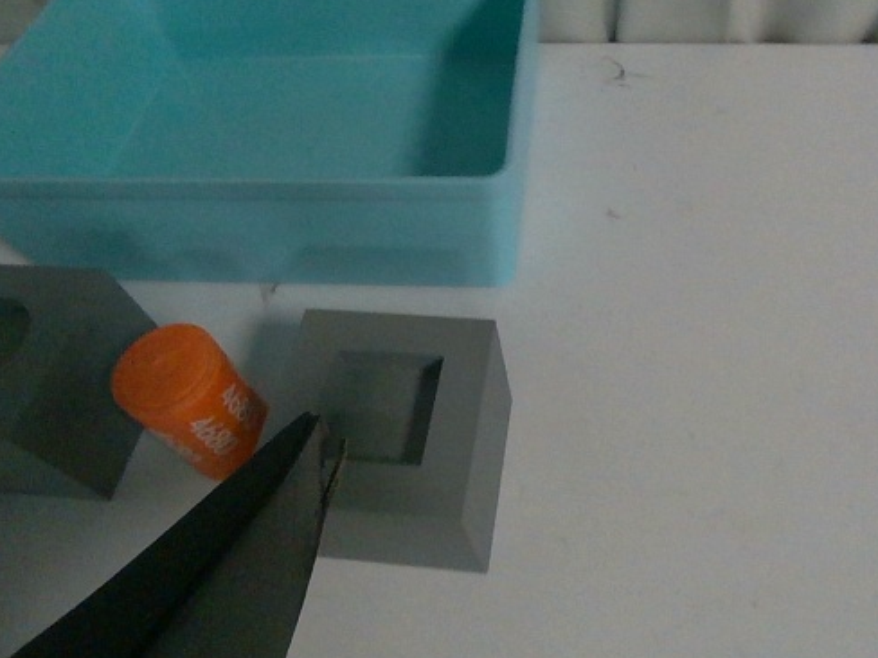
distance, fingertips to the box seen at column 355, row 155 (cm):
41.4
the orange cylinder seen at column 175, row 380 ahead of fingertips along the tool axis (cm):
15.7
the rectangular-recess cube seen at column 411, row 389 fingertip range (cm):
20.5
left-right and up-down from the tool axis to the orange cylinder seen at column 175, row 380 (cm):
15.7 left, 12.4 down
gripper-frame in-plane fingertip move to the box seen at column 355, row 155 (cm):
12.7 left, 11.2 down
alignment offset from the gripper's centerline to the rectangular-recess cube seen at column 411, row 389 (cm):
5.7 left, 12.5 down
